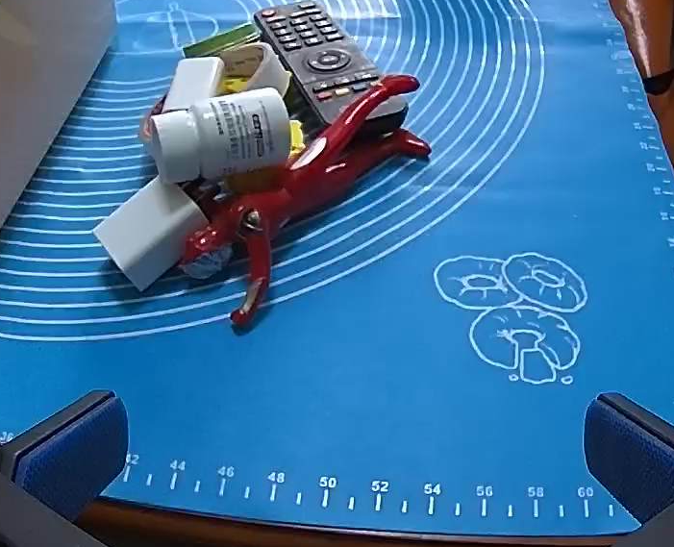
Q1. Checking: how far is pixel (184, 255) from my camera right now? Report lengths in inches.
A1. Approximately 12.7 inches.

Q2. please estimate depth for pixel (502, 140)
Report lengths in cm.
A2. About 39.4 centimeters from the camera.

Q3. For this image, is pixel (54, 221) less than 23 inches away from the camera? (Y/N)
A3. Y

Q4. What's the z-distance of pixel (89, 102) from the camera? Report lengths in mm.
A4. The depth is 436 millimeters.

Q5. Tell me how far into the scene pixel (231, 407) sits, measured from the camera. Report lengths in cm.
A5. Close to 28.8 centimeters.

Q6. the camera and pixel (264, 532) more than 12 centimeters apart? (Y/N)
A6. Y

